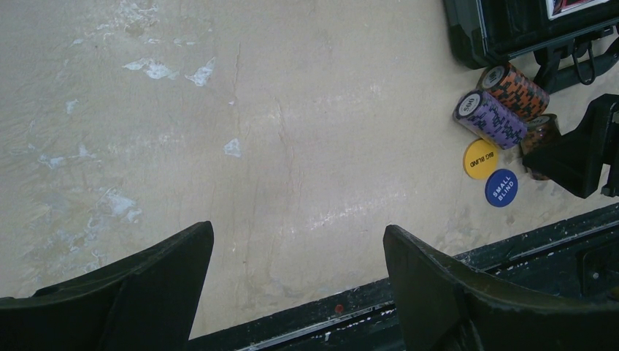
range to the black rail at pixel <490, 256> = 40 cm
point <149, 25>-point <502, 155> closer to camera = point <149, 25>
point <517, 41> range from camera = 31 cm
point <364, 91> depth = 32 cm
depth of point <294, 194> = 32 cm
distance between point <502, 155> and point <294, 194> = 26 cm
